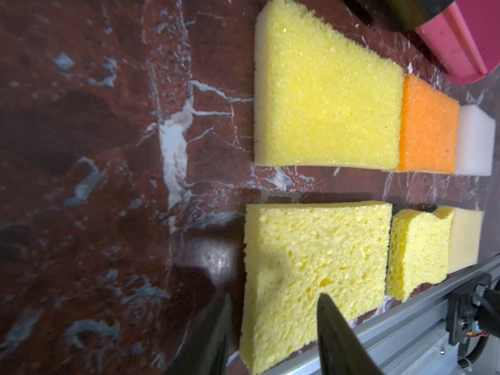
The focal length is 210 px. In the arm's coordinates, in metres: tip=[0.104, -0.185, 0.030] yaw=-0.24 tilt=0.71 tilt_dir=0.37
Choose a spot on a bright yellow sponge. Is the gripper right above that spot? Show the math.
Bright yellow sponge: pixel (324, 107)
Spot straight below the gripper: (266, 299)
Offset right in the image: about 0.038 m
Offset up in the image: about 0.089 m
Image right, in the arm's axes = (cos(yaw), sin(yaw)) = (cos(-0.24), sin(-0.24)) = (0.971, -0.238)
Image up, in the arm's axes = (-sin(yaw), cos(yaw)) = (0.238, 0.971)
Move = offset right * image right + offset up * image up = 0.038 * (0.971, -0.238) + 0.089 * (0.238, 0.971) = (0.058, 0.077) m
Goal = tip + move = (0.104, -0.185) + (0.058, 0.077) = (0.162, -0.108) m
Distance to move = sqrt(0.058^2 + 0.077^2) = 0.096 m
Lined up (within 0.02 m)? 0.096 >= 0.02, so no
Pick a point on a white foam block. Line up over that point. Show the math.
White foam block: pixel (474, 142)
Spot straight below the gripper: (266, 299)
Offset right in the image: about 0.279 m
Offset up in the image: about 0.085 m
Image right, in the arm's axes = (cos(yaw), sin(yaw)) = (cos(-0.24), sin(-0.24)) = (0.971, -0.238)
Image up, in the arm's axes = (-sin(yaw), cos(yaw)) = (0.238, 0.971)
Move = offset right * image right + offset up * image up = 0.279 * (0.971, -0.238) + 0.085 * (0.238, 0.971) = (0.291, 0.016) m
Goal = tip + move = (0.104, -0.185) + (0.291, 0.016) = (0.395, -0.169) m
Distance to move = sqrt(0.291^2 + 0.016^2) = 0.291 m
Lined up before moving (within 0.02 m)? 0.291 >= 0.02, so no
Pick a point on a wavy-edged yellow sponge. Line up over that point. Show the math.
Wavy-edged yellow sponge: pixel (419, 250)
Spot straight below the gripper: (266, 299)
Offset right in the image: about 0.157 m
Offset up in the image: about -0.010 m (as if seen from straight overhead; perspective puts the point's pixel above the landing spot)
Image right, in the arm's axes = (cos(yaw), sin(yaw)) = (cos(-0.24), sin(-0.24)) = (0.971, -0.238)
Image up, in the arm's axes = (-sin(yaw), cos(yaw)) = (0.238, 0.971)
Move = offset right * image right + offset up * image up = 0.157 * (0.971, -0.238) + (-0.010) * (0.238, 0.971) = (0.150, -0.047) m
Goal = tip + move = (0.104, -0.185) + (0.150, -0.047) = (0.254, -0.232) m
Distance to move = sqrt(0.150^2 + (-0.047)^2) = 0.157 m
Lined up before moving (within 0.02 m)? 0.157 >= 0.02, so no
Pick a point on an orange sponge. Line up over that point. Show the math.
Orange sponge: pixel (428, 126)
Spot straight below the gripper: (266, 299)
Offset right in the image: about 0.167 m
Offset up in the image: about 0.091 m
Image right, in the arm's axes = (cos(yaw), sin(yaw)) = (cos(-0.24), sin(-0.24)) = (0.971, -0.238)
Image up, in the arm's axes = (-sin(yaw), cos(yaw)) = (0.238, 0.971)
Move = offset right * image right + offset up * image up = 0.167 * (0.971, -0.238) + 0.091 * (0.238, 0.971) = (0.184, 0.049) m
Goal = tip + move = (0.104, -0.185) + (0.184, 0.049) = (0.288, -0.136) m
Distance to move = sqrt(0.184^2 + 0.049^2) = 0.190 m
Lined up before moving (within 0.02 m)? 0.190 >= 0.02, so no
